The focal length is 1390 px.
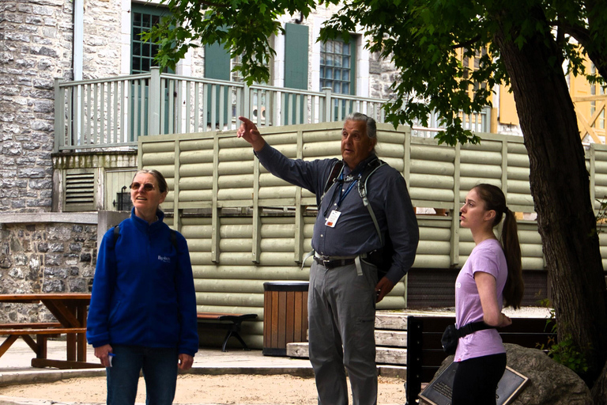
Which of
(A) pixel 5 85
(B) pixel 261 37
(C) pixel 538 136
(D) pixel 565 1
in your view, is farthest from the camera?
(A) pixel 5 85

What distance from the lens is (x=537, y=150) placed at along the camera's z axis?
10236mm

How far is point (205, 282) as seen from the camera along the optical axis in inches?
741

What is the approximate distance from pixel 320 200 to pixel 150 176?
5.34ft

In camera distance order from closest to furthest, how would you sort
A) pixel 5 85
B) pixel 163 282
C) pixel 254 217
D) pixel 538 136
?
1. pixel 163 282
2. pixel 538 136
3. pixel 254 217
4. pixel 5 85

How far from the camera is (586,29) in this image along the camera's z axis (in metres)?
11.3

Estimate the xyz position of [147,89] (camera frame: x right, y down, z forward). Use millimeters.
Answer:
(-2616, -1887, 23361)

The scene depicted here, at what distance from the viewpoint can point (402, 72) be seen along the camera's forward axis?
45.4 ft

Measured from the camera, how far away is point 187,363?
6666mm

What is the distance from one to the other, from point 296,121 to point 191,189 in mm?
3407

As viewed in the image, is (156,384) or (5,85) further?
(5,85)

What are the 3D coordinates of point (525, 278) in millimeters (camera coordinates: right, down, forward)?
(3034, 1040, 19010)

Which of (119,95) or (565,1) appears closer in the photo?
(565,1)

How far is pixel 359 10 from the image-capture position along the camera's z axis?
13354mm

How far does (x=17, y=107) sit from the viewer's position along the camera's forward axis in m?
21.7

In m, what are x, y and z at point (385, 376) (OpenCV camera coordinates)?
(0.84, 1.80, 14.38)

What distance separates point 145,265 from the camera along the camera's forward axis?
6560mm

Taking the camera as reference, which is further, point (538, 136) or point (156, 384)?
point (538, 136)

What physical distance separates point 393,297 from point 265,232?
1.93 m

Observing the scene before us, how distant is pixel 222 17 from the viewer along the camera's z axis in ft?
39.5

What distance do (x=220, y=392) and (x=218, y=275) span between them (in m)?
6.37

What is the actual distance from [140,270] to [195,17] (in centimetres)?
589

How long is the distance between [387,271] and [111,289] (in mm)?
1711
